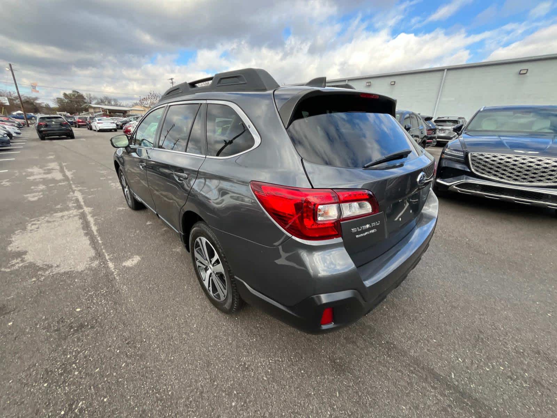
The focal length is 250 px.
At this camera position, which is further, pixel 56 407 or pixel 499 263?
pixel 499 263

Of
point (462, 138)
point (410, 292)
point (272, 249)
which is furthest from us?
point (462, 138)

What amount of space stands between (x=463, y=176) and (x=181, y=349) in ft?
15.1

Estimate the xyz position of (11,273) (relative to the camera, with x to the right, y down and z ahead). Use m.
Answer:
(-2.89, 0.70, 2.69)

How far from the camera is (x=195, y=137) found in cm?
223

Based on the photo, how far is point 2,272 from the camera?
2697mm

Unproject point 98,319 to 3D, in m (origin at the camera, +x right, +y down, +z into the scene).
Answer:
(-1.51, 0.93, 2.08)

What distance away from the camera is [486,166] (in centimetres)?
379

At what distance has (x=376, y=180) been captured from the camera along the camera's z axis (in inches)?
57.7

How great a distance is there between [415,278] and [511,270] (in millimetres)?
1137

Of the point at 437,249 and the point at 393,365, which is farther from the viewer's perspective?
the point at 437,249

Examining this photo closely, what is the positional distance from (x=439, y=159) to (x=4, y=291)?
20.3 ft

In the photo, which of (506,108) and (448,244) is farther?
(506,108)

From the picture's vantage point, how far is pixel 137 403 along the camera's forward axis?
1.48 m

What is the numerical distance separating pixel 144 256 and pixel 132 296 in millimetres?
752

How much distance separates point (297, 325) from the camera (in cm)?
148

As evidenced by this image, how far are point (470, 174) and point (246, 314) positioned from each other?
4.07 m

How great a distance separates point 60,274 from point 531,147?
248 inches

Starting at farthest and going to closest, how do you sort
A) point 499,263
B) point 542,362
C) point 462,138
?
1. point 462,138
2. point 499,263
3. point 542,362

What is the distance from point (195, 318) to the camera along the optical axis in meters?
2.11

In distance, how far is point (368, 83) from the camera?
80.5ft

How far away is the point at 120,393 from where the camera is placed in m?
1.52

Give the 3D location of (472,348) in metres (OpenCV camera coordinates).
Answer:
(1.42, 1.02, 1.82)
